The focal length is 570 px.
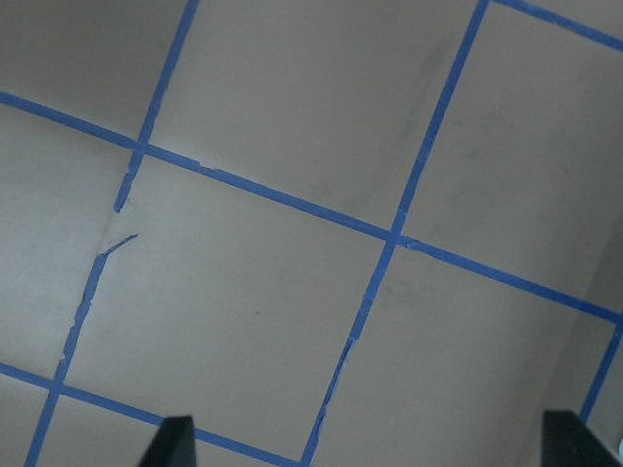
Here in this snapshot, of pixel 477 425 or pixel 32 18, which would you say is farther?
pixel 477 425

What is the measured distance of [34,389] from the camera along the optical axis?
54.8 centimetres

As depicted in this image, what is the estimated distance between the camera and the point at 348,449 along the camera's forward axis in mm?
554

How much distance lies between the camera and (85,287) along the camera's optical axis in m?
0.536

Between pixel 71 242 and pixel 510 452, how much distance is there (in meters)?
0.466

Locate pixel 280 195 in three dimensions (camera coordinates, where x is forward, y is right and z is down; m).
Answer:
(0.526, -0.029, -0.035)

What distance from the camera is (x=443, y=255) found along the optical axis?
53.3 centimetres

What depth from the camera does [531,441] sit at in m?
0.554

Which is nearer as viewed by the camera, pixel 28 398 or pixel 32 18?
pixel 32 18

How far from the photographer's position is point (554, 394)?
0.548 m

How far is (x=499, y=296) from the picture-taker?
0.537m

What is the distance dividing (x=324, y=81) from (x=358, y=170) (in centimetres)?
8.8

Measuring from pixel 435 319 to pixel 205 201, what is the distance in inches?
9.60

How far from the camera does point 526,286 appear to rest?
1.759 feet

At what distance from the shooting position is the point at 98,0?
507 mm

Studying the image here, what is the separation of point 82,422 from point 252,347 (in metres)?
0.177

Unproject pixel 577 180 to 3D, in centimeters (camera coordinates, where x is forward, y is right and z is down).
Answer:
(52.4, 24.9, -5.0)

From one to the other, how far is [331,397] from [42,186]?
334 millimetres

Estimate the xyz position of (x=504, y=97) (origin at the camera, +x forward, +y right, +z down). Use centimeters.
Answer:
(51.6, 17.9, -12.6)

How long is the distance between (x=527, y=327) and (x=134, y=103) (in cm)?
42.4
